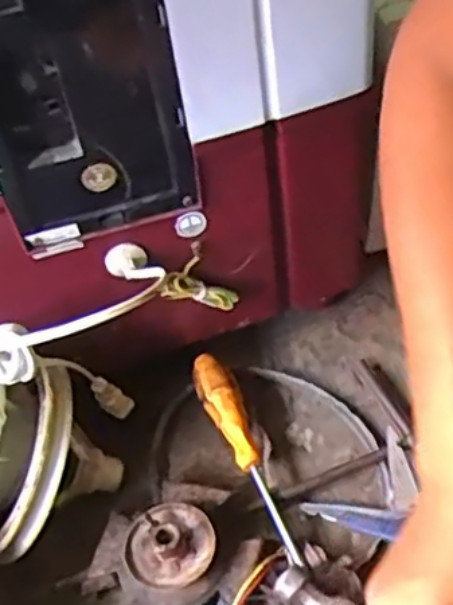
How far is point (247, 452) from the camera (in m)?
0.585
